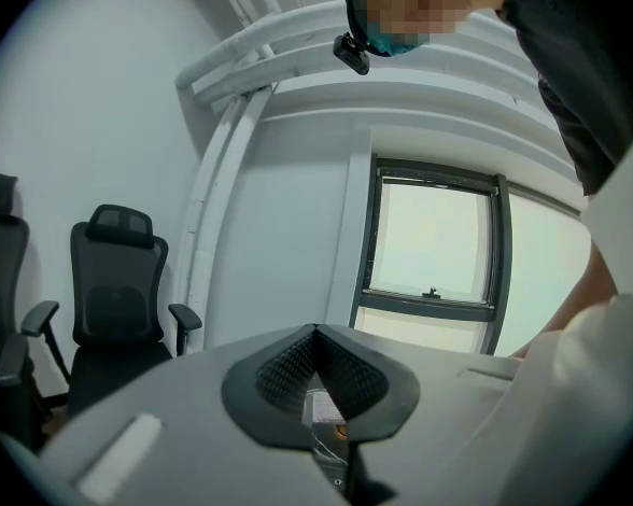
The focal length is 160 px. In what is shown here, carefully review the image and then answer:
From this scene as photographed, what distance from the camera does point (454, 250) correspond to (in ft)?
2.766

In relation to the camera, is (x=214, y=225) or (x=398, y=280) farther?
(x=398, y=280)

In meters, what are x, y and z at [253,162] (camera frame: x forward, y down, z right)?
(0.907, -0.578, -0.401)

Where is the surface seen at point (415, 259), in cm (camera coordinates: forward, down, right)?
(91.4, 4.7, 60.8)

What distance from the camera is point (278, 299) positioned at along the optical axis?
76.1cm

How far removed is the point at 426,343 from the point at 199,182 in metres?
1.597

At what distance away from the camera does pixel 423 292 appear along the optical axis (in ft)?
2.893

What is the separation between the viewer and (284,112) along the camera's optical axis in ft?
2.912

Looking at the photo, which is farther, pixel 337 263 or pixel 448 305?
pixel 448 305

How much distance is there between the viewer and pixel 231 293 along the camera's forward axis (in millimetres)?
848

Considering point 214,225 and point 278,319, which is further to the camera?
point 278,319

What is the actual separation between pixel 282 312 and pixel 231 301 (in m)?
0.330

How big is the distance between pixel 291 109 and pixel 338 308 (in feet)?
4.134

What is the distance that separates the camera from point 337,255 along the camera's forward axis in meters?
0.686

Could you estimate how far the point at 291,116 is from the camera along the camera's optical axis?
0.872 meters

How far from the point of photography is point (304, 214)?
2.520 ft

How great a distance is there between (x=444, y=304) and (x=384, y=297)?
14.38 inches
